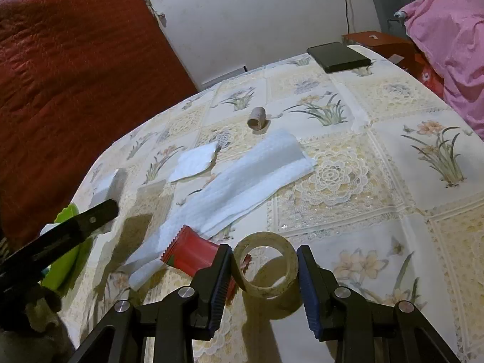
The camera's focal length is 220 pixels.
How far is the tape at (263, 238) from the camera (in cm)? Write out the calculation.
Real size ~ 3.7 cm
Edge pixels: (265, 231), (265, 298)
Size in the image = 298 - 231 = 67 px
Distance = focal length * real size / size in the image = 220 * 3.7 / 67 = 12.1 cm
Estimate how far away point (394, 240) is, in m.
0.11
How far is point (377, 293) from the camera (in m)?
0.10
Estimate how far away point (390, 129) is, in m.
0.17
